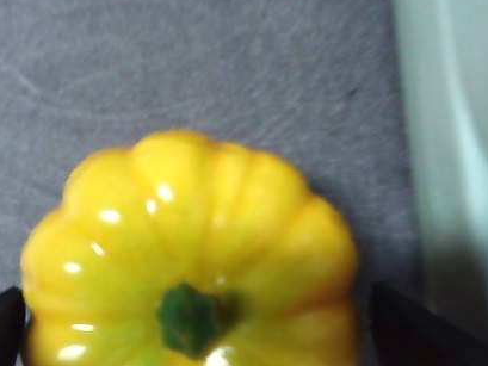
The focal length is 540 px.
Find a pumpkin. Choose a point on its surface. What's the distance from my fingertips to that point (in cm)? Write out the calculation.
Where the fingertips would meet: pixel (202, 303), depth ≈ 12.3 cm
Pumpkin: pixel (191, 302), depth ≈ 9.1 cm
Forward = object depth − fingertip depth = 9.1 − 12.3 = -3.2 cm
Right of the fingertips ≈ -0.2 cm
Down from the fingertips ≈ -0.8 cm
Total distance = √(forward² + right² + down²) = √((-3.2)² + (-0.2)² + (-0.8)²) = 3.3 cm
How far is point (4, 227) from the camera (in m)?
0.16
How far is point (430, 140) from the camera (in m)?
0.12
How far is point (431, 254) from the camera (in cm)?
12.8
